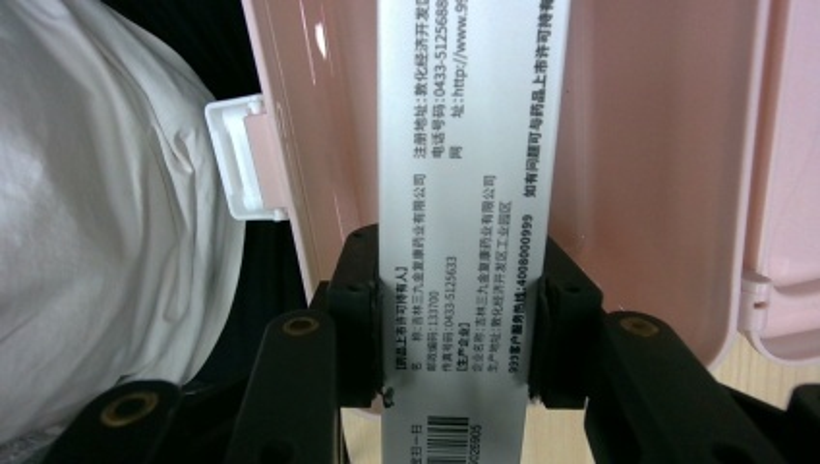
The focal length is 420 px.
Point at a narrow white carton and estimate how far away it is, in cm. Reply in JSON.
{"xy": [470, 53], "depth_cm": 6.3}
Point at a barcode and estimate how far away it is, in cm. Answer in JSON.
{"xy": [447, 430], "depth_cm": 8.6}
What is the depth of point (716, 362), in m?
0.16
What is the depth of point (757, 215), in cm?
15.0
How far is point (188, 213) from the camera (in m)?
0.31
